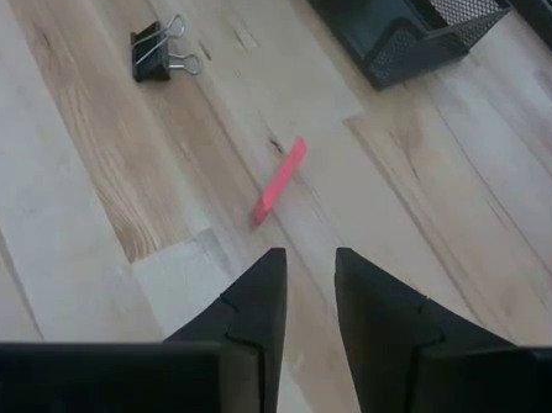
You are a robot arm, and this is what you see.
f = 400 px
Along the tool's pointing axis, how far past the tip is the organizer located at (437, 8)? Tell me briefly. Looks like 26.4 centimetres.
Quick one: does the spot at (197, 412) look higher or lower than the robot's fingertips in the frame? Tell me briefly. In the frame, the spot at (197, 412) appears lower than the robot's fingertips.
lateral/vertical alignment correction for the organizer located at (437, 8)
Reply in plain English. 12.4 centimetres right and 8.4 centimetres up to line up with the organizer located at (437, 8).
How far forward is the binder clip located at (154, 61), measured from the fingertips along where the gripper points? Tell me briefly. Around 14.3 centimetres to go.
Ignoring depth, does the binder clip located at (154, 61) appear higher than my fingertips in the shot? Yes.
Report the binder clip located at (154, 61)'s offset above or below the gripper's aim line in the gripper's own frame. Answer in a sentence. Nudge it 4.6 centimetres up.
